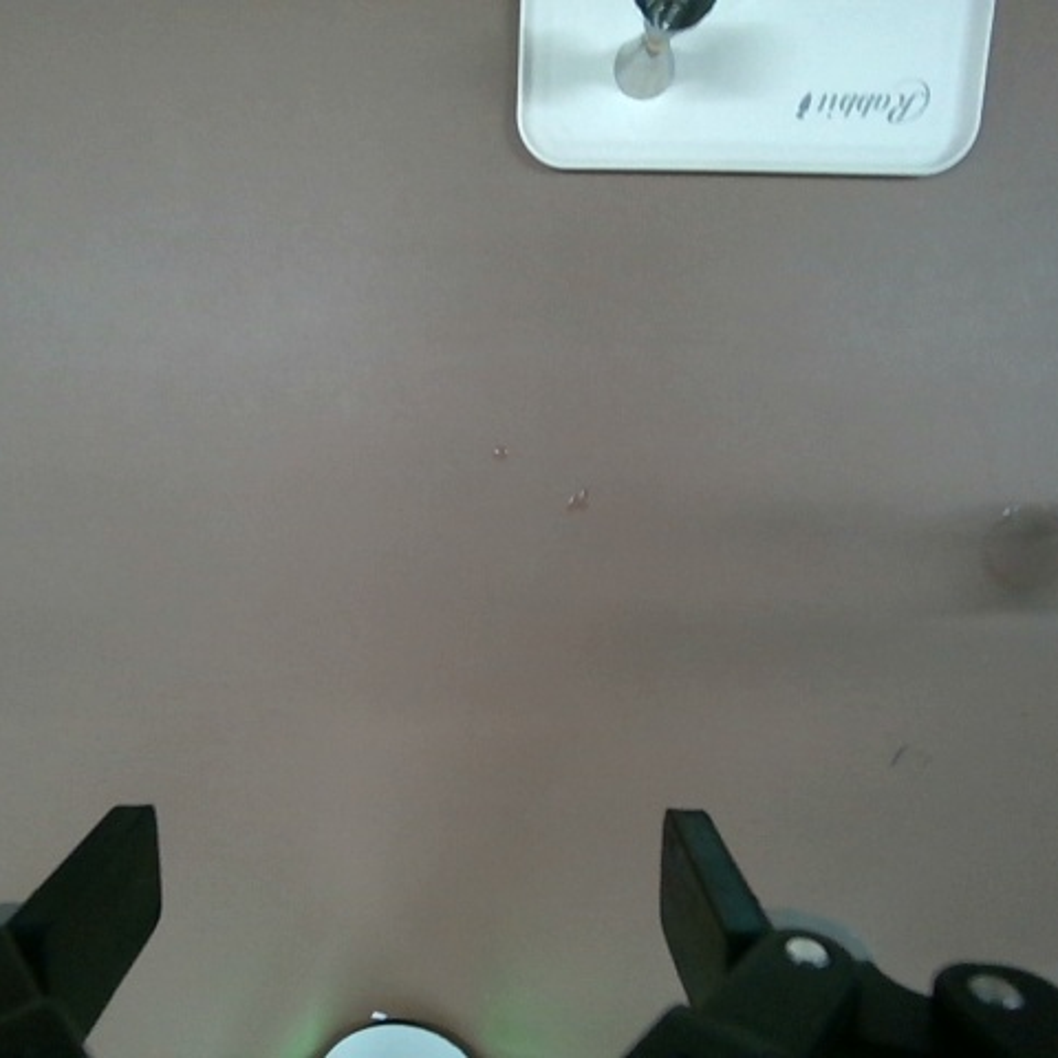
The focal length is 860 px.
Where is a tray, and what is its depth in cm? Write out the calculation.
Pixel: (743, 137)
Edge pixels: (516, 88), (984, 88)
Apparent size = 984 − 516 = 468 px
Real size ≈ 31.2 cm
Depth = focal length × real size / apparent size = 860 × 31.2 / 468 = 57.3 cm
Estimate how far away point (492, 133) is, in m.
0.59
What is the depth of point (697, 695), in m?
0.65
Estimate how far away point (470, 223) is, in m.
0.60
